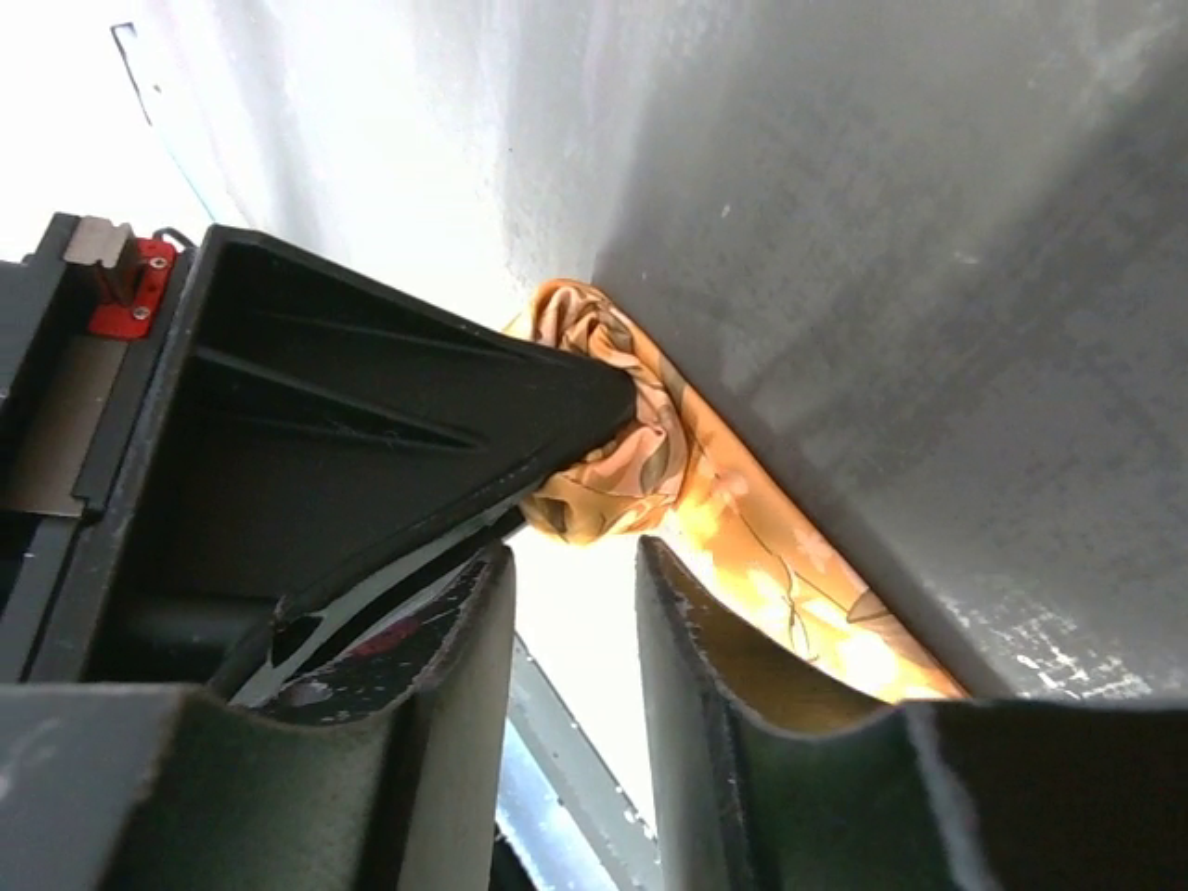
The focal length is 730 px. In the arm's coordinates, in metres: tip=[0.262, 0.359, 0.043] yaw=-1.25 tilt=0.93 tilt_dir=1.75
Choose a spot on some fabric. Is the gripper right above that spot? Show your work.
Fabric: pixel (678, 477)
Spot straight below the gripper: (639, 513)
Offset right in the image ≈ 0.005 m
Offset up in the image ≈ 0.011 m
Image right, in the arm's axes = (cos(yaw), sin(yaw)) = (cos(-1.25), sin(-1.25)) = (0.315, -0.949)
Image up, in the arm's axes = (-sin(yaw), cos(yaw)) = (0.949, 0.315)
Move = offset right × image right + offset up × image up = 0.005 × (0.315, -0.949) + 0.011 × (0.949, 0.315) = (0.012, -0.001) m
Target = tip + move = (0.262, 0.359) + (0.012, -0.001) = (0.274, 0.358) m
Length of the move = √(0.012² + (-0.001)²) = 0.012 m
Lined up (within 0.02 m)? 0.012 < 0.02, so yes
